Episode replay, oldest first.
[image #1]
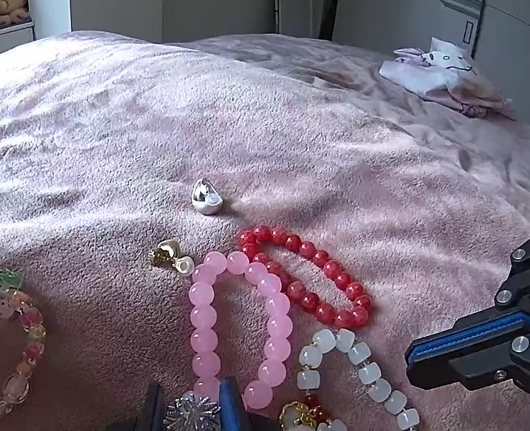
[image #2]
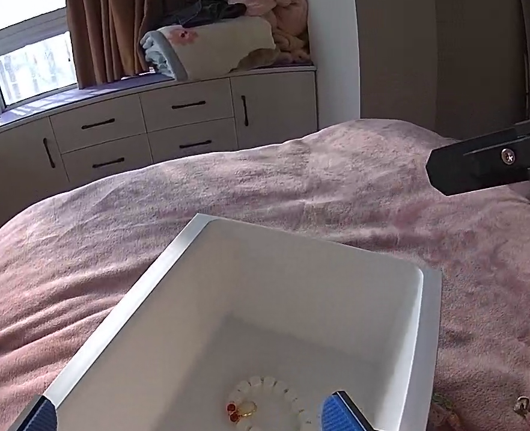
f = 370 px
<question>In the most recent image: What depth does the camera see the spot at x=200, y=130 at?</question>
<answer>1.47 m, roughly.</answer>
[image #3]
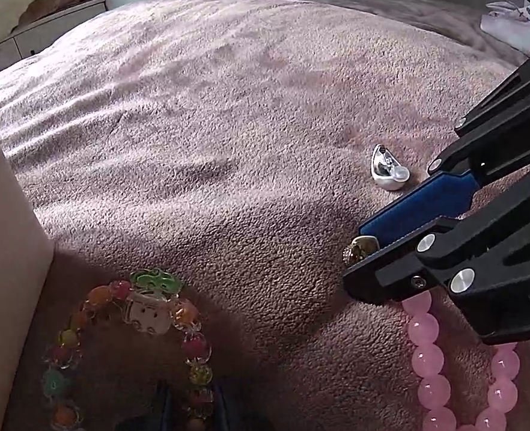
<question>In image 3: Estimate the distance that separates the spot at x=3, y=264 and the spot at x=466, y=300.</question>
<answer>My estimate is 0.14 m.</answer>
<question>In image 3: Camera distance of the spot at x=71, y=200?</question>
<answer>It's 0.18 m away.</answer>
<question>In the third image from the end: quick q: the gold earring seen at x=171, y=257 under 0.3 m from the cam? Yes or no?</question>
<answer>Yes</answer>
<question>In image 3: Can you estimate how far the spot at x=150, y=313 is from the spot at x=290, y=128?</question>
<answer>Best guess: 0.14 m.</answer>
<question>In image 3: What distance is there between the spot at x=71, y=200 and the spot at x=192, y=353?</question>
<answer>Roughly 0.12 m.</answer>
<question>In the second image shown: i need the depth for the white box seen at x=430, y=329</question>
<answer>Around 0.19 m.</answer>
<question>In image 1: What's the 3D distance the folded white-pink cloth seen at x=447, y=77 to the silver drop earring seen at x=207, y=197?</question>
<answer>The distance is about 0.74 m.</answer>
